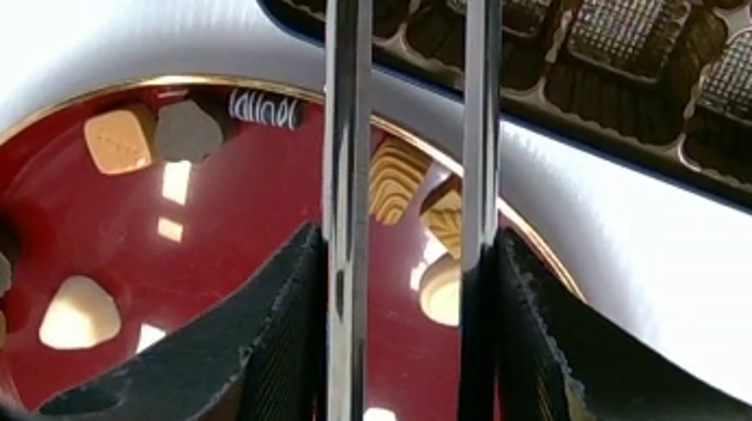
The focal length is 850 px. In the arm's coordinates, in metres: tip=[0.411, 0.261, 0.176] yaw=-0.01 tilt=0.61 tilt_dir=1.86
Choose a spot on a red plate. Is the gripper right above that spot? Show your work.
Red plate: pixel (166, 244)
Spot straight below the gripper: (504, 60)
Gap right in the image ≈ -0.134 m
Gap up in the image ≈ -0.082 m
Image right, in the arm's axes = (cos(yaw), sin(yaw)) = (cos(-0.01), sin(-0.01)) = (1.000, -0.010)
Image up, in the arm's axes = (-sin(yaw), cos(yaw)) = (0.010, 1.000)
Move = gap right × image right + gap up × image up = -0.134 × (1.000, -0.010) + (-0.082) × (0.010, 1.000) = (-0.135, -0.081) m
New position = tip + move = (0.411, 0.261) + (-0.135, -0.081) = (0.276, 0.180) m
Length of the move = √((-0.135)² + (-0.081)²) = 0.157 m
Lined up (within 0.02 m)? 0.157 ≥ 0.02, so no
